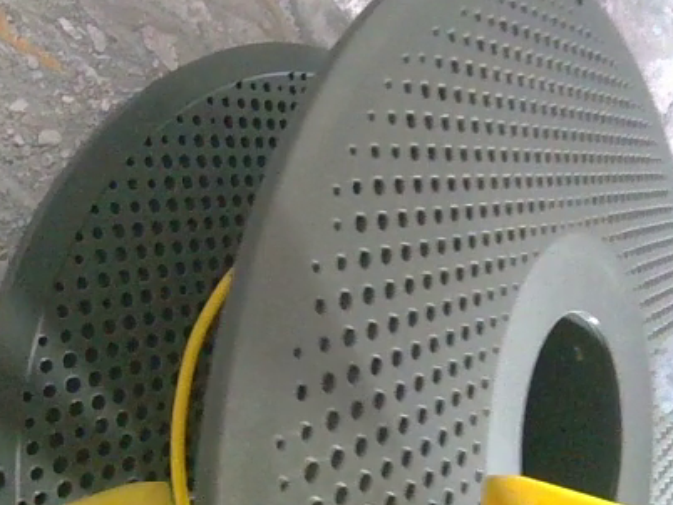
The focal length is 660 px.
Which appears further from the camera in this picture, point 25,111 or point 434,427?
point 25,111

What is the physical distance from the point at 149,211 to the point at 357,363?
0.070 m

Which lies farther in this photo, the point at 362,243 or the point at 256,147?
the point at 256,147

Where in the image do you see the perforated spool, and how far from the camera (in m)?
(474, 251), 0.105 m

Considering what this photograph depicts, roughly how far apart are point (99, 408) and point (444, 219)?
0.075 meters

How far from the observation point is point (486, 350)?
107mm

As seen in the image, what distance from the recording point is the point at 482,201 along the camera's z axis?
0.354 ft

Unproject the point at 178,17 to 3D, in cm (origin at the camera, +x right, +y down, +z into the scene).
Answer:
(-3.6, -5.3, 14.8)

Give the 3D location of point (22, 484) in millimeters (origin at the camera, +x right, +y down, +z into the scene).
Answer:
(-55, 41, 112)

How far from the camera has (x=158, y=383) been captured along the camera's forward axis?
134mm

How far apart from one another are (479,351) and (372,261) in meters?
0.032

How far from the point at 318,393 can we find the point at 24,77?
8.6 cm

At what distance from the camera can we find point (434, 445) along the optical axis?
9.4 cm

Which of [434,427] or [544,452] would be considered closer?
[434,427]

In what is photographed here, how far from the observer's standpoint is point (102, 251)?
126mm

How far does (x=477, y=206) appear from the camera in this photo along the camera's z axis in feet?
0.351

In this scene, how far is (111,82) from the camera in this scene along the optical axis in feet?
0.439

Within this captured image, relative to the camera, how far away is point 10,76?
118 millimetres
